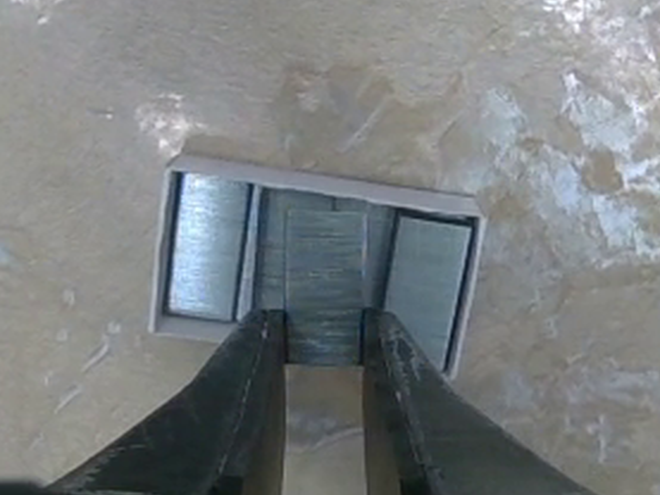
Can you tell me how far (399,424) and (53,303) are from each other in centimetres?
9.8

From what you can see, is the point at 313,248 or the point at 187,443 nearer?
the point at 187,443

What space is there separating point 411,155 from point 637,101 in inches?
1.58

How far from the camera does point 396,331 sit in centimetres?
13.2

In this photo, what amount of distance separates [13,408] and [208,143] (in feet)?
0.21

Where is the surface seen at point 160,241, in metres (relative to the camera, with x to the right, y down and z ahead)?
(-0.028, -0.001, 0.158)

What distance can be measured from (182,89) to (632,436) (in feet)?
0.35

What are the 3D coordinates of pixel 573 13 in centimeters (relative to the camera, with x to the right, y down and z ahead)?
(4.1, -4.0, 15.7)

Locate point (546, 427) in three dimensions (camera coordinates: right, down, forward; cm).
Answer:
(4.1, 3.4, 18.0)

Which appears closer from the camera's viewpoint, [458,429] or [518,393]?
[458,429]

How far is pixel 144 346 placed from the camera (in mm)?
177

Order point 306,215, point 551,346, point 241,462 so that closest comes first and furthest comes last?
1. point 241,462
2. point 306,215
3. point 551,346

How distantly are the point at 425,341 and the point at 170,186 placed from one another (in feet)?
0.17

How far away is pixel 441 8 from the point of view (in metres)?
0.16

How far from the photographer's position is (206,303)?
165 mm

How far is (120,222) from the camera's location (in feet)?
0.56

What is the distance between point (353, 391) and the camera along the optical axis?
179 millimetres

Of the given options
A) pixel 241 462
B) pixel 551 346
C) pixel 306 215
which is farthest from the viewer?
pixel 551 346

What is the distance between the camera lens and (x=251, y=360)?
0.12m

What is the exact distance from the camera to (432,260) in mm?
157

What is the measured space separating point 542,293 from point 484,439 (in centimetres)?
8.3

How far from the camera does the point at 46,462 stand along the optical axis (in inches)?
7.29

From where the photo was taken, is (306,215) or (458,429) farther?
(306,215)
